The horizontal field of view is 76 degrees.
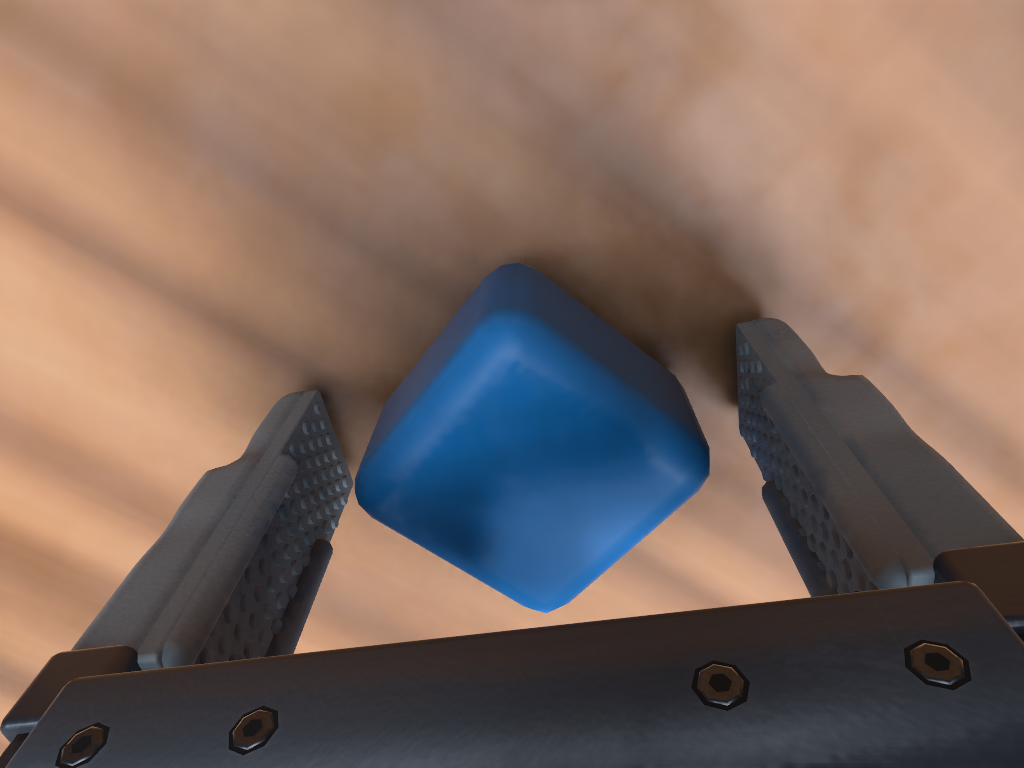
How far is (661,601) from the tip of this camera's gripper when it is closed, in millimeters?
78

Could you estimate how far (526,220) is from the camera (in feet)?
0.454

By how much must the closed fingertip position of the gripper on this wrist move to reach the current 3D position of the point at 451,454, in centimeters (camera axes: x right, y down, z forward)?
(-1.5, 0.7, -3.5)

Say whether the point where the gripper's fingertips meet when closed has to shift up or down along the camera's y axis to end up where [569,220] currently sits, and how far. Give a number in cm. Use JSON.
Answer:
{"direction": "up", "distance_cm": 4.0}

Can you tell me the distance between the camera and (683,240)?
0.139 metres

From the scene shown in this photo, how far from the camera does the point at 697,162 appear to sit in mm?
132

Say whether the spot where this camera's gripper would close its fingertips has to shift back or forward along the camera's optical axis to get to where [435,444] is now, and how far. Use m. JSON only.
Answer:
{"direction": "back", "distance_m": 0.035}

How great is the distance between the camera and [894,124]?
0.418 feet

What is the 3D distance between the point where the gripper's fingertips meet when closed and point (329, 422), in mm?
48

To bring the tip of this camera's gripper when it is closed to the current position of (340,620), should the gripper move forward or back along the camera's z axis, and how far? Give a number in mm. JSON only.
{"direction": "forward", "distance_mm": 44}

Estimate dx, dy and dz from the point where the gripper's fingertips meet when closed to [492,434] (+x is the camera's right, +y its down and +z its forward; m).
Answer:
(-0.008, 0.003, -0.037)

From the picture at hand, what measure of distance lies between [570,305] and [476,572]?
58 mm

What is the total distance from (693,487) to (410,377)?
6.3 centimetres

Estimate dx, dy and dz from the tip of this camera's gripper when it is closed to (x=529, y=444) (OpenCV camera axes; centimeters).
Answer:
(-0.1, 0.5, -3.6)

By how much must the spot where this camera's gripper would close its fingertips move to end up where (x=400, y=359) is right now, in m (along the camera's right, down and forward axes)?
(-0.031, -0.012, 0.001)

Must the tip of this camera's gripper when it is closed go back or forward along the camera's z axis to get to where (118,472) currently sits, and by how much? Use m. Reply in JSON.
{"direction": "forward", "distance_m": 0.020}

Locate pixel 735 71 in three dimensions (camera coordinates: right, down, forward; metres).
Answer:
(0.042, -0.059, 0.124)

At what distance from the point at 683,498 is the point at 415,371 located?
6.1 cm

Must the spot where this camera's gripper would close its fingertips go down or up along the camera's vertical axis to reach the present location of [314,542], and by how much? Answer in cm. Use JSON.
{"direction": "down", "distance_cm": 2.8}

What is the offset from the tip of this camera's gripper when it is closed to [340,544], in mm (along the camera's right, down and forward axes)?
(-52, 39, 29)
